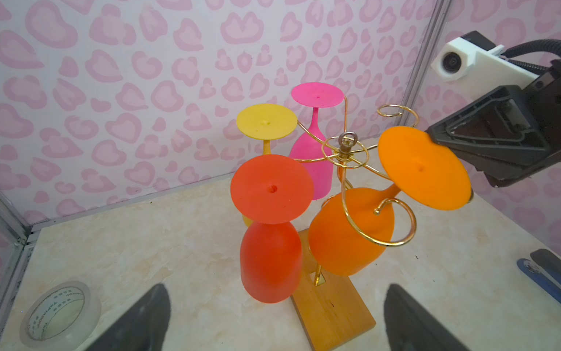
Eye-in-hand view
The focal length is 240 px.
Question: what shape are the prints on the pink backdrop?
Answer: hearts

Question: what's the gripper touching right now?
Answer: it's at the edge of an orange wine-glass-shaped piece hanging on the rack.

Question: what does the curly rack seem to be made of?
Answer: gold-colored metal wire

Question: How far is the tape roll at 60,313 from where the picture was taken (centimeters)? Return JSON.
Answer: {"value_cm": 45.6}

Question: What's the camera's distance to the point at 462,110 (centimeters)? Return JSON.
Answer: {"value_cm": 21.9}

